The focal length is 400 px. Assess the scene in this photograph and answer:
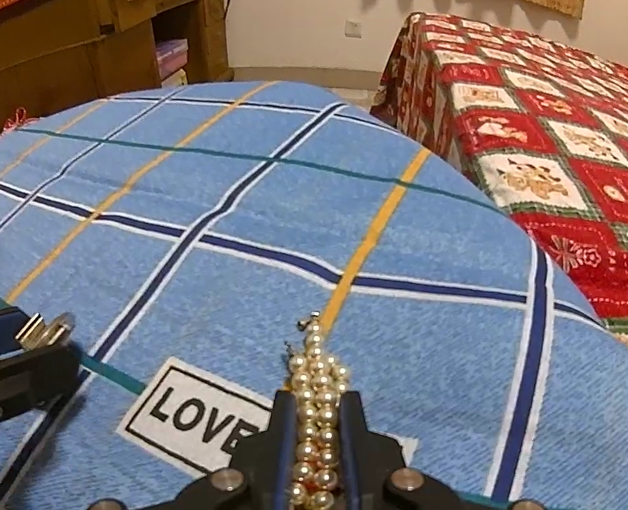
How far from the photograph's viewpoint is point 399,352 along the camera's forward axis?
0.14m

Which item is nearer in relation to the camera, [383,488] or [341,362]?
[383,488]

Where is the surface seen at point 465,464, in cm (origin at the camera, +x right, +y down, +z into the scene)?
(4.5, 6.1, 9.9)

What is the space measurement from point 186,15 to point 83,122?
156.0 cm

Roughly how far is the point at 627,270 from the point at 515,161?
0.14 meters

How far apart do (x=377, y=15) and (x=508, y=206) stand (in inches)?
77.96

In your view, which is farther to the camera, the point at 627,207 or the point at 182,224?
the point at 627,207

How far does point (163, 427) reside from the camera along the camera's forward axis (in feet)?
0.40

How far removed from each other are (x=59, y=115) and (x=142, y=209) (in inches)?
9.89

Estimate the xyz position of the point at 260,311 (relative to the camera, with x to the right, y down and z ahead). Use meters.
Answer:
(-0.022, 0.022, 0.157)

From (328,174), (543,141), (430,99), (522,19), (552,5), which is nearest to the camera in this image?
(328,174)

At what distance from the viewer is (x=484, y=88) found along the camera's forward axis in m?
0.43

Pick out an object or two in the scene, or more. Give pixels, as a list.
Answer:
- bunched pearl necklace [315,444]

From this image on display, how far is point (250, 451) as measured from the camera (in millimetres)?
82

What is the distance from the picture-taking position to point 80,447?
0.377ft

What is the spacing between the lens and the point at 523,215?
242 millimetres

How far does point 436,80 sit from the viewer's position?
0.55m

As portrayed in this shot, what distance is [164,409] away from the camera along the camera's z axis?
0.421 ft
